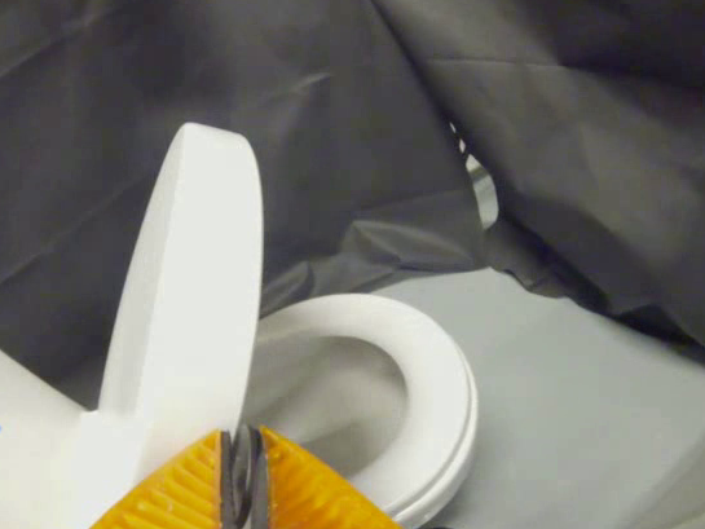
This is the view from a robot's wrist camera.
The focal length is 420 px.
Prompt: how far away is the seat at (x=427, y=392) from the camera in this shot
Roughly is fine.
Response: 36cm from the camera.

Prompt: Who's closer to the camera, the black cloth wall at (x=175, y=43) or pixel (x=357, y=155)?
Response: The black cloth wall at (x=175, y=43) is closest.

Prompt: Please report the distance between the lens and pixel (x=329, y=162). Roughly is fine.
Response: Approximately 97cm.

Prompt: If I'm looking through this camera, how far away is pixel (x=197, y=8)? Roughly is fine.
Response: The camera is 68cm from pixel (x=197, y=8).

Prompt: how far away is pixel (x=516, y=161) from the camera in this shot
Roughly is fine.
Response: It's 75cm away.

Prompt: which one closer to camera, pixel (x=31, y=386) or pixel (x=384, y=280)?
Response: Looks like pixel (x=31, y=386).

